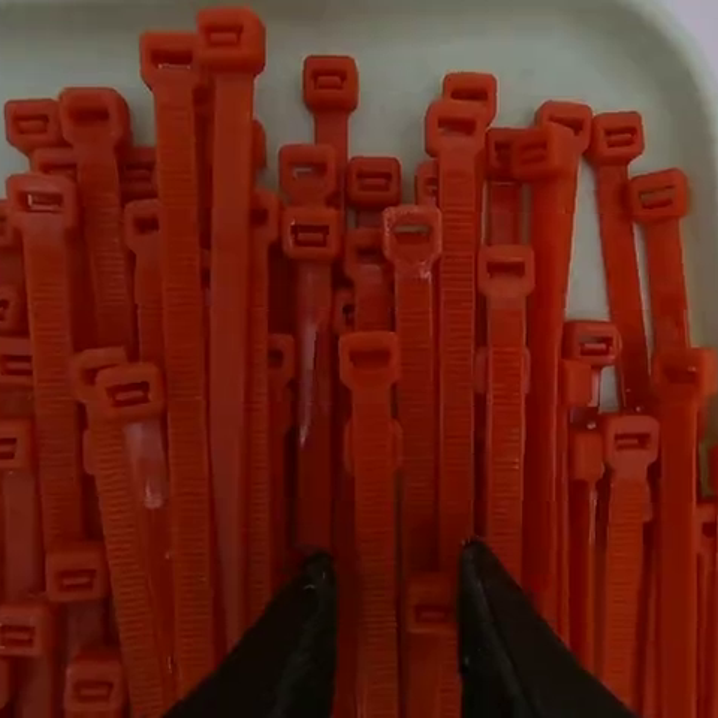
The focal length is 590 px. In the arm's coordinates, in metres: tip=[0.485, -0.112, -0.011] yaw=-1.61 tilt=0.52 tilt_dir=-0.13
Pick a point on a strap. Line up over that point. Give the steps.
Strap: pixel (172, 86)
Going straight down, the gripper lands at: (400, 576)
Gap right in the image ≈ -0.035 m
Gap up in the image ≈ 0.077 m
Image right, in the arm's axes = (cos(yaw), sin(yaw)) = (cos(-1.61), sin(-1.61)) = (-0.039, -0.999)
Image up, in the arm's axes = (-sin(yaw), cos(yaw)) = (0.999, -0.039)
Move = gap right · image right + gap up · image up = -0.035 · (-0.039, -0.999) + 0.077 · (0.999, -0.039) = (0.078, 0.032) m
New position = tip + move = (0.485, -0.112) + (0.078, 0.032) = (0.563, -0.080) m
Distance to move = √(0.078² + 0.032²) = 0.084 m
Lined up before the move (within 0.02 m)? 0.084 ≥ 0.02, so no
